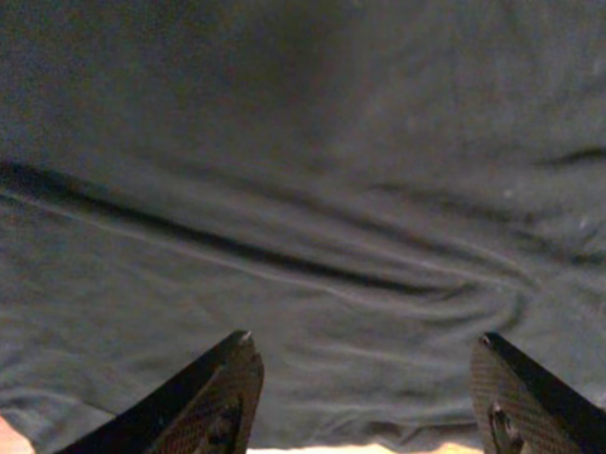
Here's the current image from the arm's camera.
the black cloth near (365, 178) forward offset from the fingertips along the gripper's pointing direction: 12.5 cm
